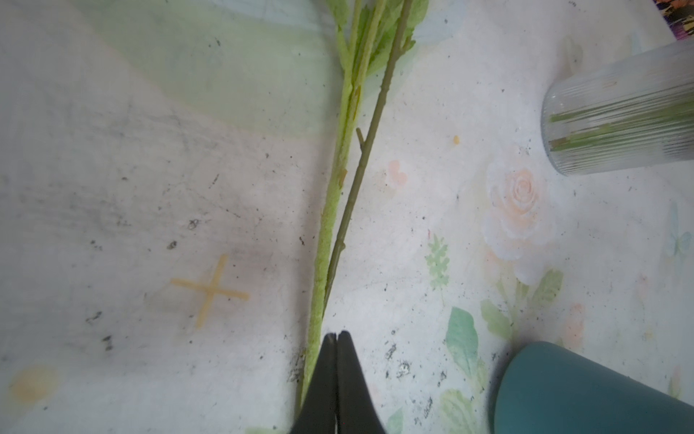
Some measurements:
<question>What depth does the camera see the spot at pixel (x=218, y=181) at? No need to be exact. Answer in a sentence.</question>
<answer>Seen from the camera, the spot at pixel (x=218, y=181) lies at a depth of 11 cm.</answer>
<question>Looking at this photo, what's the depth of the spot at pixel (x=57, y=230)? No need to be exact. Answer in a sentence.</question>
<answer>The scene depth at the spot at pixel (x=57, y=230) is 9 cm.</answer>
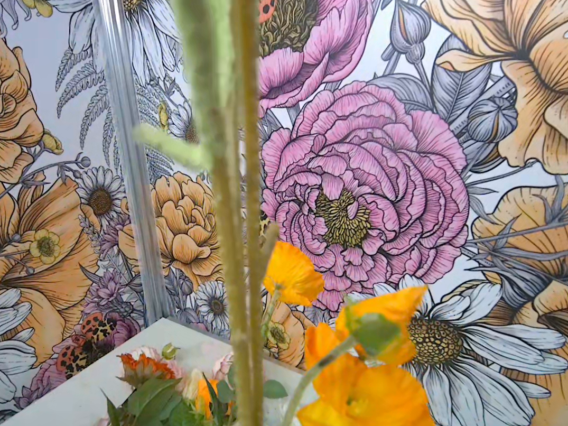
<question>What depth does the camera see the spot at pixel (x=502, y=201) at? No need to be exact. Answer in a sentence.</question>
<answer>Seen from the camera, the spot at pixel (x=502, y=201) lies at a depth of 49 cm.</answer>
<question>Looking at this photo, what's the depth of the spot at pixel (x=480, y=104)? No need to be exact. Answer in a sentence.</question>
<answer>The scene depth at the spot at pixel (x=480, y=104) is 48 cm.</answer>
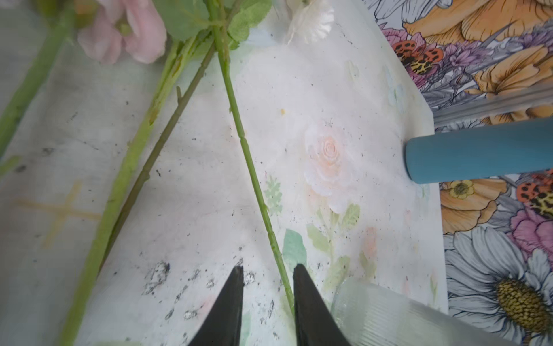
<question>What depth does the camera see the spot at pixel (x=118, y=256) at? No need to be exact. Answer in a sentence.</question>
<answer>Seen from the camera, the spot at pixel (x=118, y=256) lies at a depth of 11 cm.</answer>
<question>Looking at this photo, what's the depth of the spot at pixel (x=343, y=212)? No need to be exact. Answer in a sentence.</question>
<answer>The scene depth at the spot at pixel (x=343, y=212) is 26 cm.</answer>
